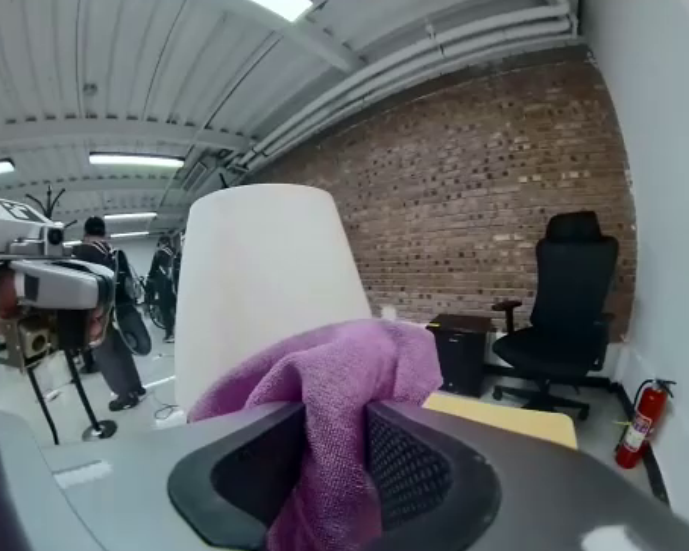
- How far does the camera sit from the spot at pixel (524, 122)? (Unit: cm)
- It's 123.3 cm away.
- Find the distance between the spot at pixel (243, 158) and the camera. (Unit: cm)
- Around 280.1 cm.
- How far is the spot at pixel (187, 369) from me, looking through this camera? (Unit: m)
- About 0.145 m from the camera.
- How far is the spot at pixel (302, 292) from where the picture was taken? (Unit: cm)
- Somewhere near 15.3 cm.
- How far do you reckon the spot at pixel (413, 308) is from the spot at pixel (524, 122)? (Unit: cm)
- It comes to 173.3 cm.
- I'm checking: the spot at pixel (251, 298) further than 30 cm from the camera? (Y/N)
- N
